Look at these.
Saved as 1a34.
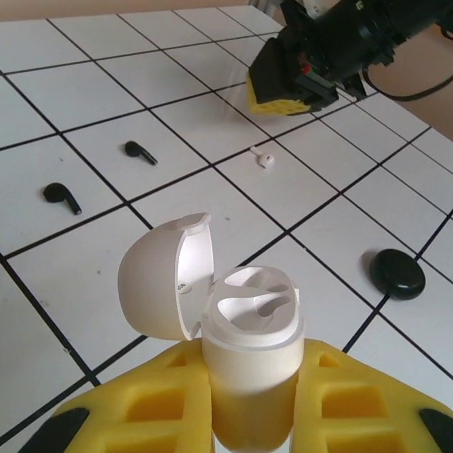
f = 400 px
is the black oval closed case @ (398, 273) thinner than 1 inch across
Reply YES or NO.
NO
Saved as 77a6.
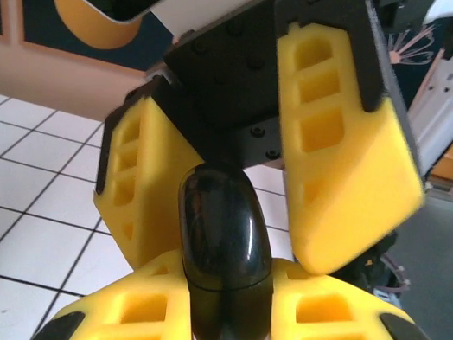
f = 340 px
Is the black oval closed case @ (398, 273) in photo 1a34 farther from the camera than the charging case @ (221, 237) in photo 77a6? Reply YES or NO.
YES
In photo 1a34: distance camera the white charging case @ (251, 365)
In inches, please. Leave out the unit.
3
